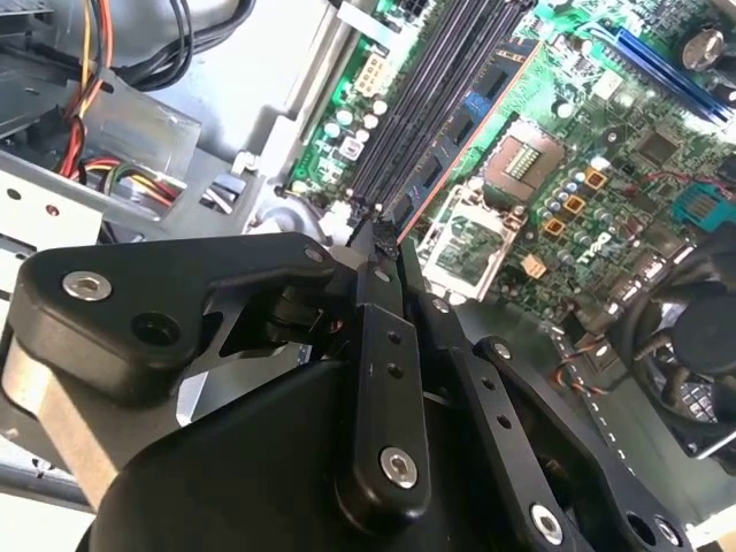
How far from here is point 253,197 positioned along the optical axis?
0.832ft

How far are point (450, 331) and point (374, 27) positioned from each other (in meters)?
0.17

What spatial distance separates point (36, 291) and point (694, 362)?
27.3 centimetres

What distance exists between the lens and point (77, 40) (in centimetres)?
23.4

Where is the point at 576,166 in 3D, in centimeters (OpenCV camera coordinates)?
(12.9, -6.7, 27.7)

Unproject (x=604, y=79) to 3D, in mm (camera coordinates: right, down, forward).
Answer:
(132, -109, 250)

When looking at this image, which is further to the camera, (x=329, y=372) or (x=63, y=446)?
(x=329, y=372)

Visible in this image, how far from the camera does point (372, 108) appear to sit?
9.90 inches

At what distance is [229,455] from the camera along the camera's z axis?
61 millimetres

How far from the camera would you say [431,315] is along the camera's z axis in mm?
121

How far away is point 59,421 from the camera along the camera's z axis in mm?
66

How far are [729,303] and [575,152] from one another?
0.376ft

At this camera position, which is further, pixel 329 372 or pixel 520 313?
pixel 520 313

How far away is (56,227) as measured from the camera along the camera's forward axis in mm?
132

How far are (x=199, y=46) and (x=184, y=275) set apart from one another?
0.692 feet

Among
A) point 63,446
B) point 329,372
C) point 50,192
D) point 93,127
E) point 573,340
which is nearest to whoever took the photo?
point 63,446

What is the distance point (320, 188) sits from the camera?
282 mm
